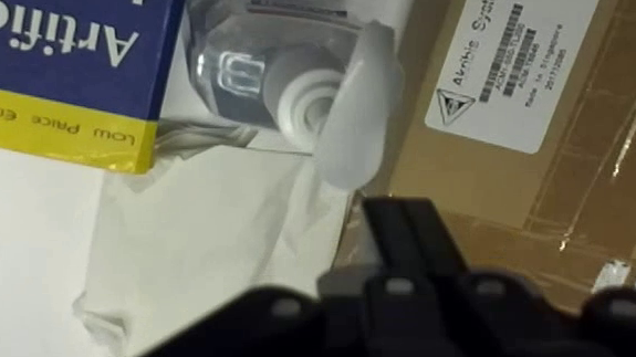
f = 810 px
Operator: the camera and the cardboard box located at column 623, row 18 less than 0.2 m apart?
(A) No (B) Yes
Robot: A
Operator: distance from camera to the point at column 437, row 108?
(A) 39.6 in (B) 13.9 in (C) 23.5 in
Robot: B
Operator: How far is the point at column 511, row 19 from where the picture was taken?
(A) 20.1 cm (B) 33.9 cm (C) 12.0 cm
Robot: B
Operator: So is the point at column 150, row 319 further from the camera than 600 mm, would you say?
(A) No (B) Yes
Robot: A
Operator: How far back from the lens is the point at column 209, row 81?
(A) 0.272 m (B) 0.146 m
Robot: A
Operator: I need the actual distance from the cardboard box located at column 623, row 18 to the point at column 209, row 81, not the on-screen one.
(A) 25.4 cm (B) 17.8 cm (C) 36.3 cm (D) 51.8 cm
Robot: B
